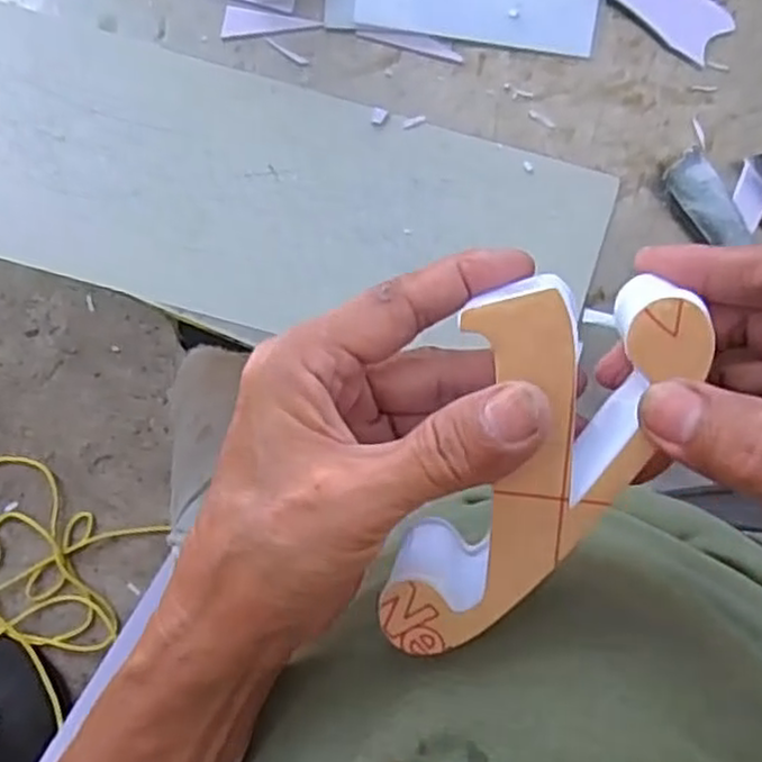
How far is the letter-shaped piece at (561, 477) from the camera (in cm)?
25.6
